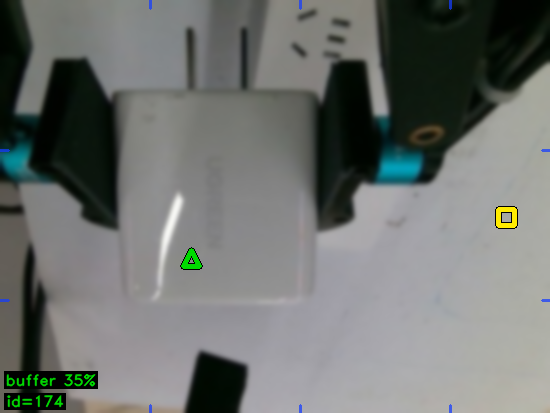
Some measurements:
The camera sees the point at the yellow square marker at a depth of 25.3 centimeters.
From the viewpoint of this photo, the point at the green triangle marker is 8.0 centimeters away.
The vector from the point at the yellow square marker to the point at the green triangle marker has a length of 24.3 centimeters.
